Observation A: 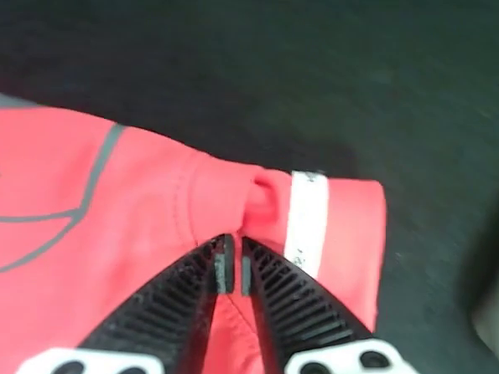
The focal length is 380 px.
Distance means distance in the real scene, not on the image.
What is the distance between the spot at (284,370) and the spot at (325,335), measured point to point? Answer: 1.3 centimetres
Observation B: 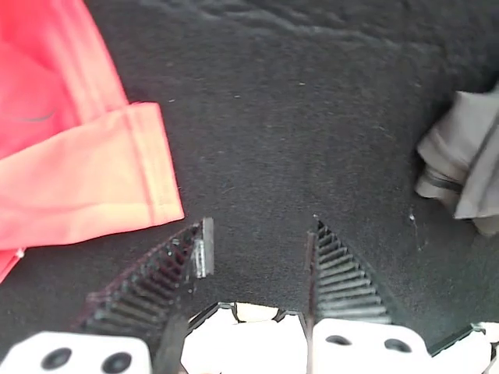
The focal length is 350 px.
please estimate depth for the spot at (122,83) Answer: 20.4 centimetres
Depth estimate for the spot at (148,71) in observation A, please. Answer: 13.4 centimetres
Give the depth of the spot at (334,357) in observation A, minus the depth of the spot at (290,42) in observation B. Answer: -12.2 centimetres
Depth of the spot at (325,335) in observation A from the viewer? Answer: 8.6 centimetres
